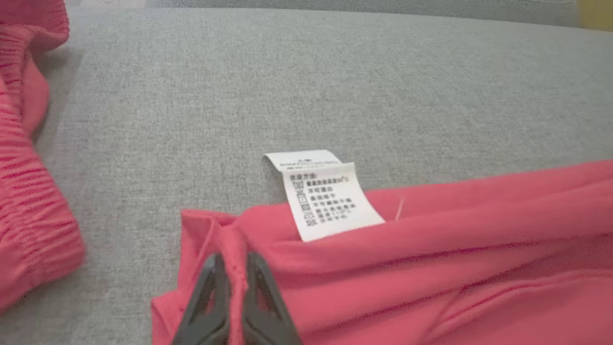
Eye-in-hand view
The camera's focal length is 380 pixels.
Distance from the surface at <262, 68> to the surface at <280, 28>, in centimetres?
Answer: I'd say 6.1 centimetres.
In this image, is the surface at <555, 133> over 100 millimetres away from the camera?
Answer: Yes.
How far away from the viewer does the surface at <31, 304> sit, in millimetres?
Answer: 96 millimetres or so.
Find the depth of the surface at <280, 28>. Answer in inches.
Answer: Roughly 10.3 inches.
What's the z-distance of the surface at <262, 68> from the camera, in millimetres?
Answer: Maybe 213 millimetres.
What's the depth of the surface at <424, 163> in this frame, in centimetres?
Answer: Around 17.2 centimetres.
